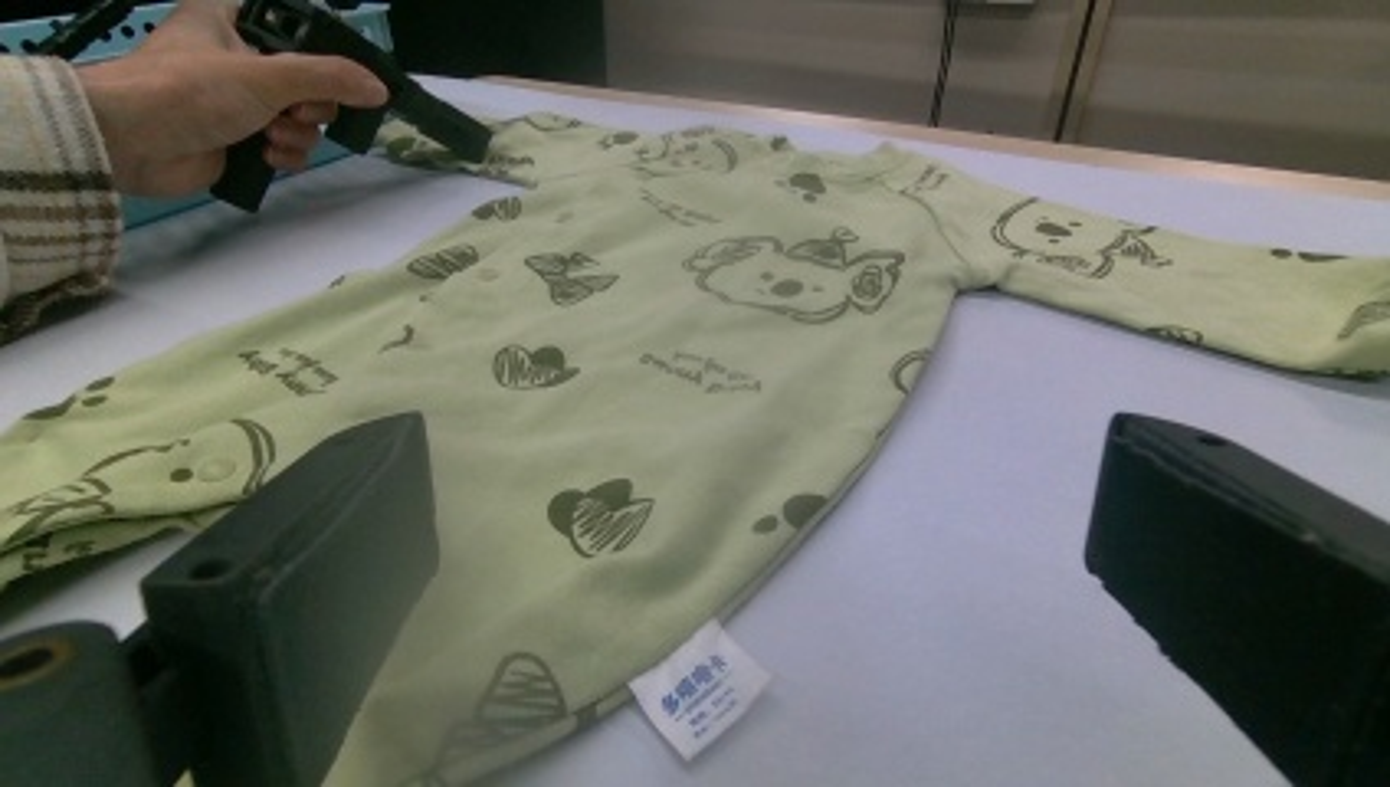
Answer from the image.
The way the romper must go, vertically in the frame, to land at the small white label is down.
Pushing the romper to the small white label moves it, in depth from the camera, closer
